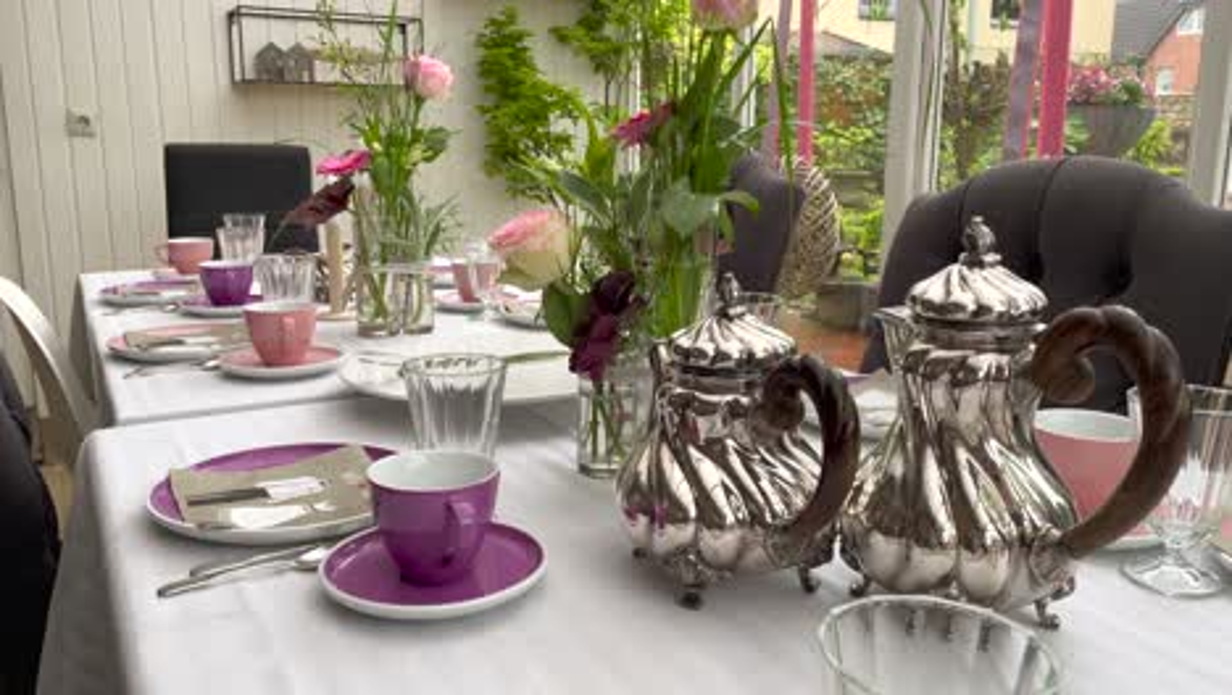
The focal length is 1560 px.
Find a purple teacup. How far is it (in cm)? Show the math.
Pixel: (433, 512)
Opposite edges: (422, 583), (443, 451)
Span in pixels = sqrt((443 - 422)^2 + (583 - 451)^2) = 134 px
True span ≈ 8.6 cm
Depth = focal length * true span / span in pixels = 1560 * 8.6 / 134 = 100.1 cm
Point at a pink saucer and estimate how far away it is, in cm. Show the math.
Pixel: (430, 604)
Opposite edges: (322, 583), (546, 567)
Span in pixels = sqrt((546 - 322)^2 + (583 - 567)^2) = 225 px
True span ≈ 14.8 cm
Depth = focal length * true span / span in pixels = 1560 * 14.8 / 225 = 102.6 cm
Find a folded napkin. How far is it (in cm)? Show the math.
Pixel: (280, 512)
Opposite edges: (177, 501), (367, 483)
Span in pixels = sqrt((367 - 177)^2 + (501 - 483)^2) = 191 px
True span ≈ 14.5 cm
Depth = focal length * true span / span in pixels = 1560 * 14.5 / 191 = 118.4 cm
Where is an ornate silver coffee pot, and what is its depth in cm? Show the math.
Pixel: (988, 451)
Opposite edges: (935, 588), (1041, 293)
Span in pixels = sqrt((1041 - 935)^2 + (588 - 293)^2) = 313 px
True span ≈ 19.5 cm
Depth = focal length * true span / span in pixels = 1560 * 19.5 / 313 = 97.2 cm
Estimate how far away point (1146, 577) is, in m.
1.06
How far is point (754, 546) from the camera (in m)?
1.01
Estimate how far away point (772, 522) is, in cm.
101.2
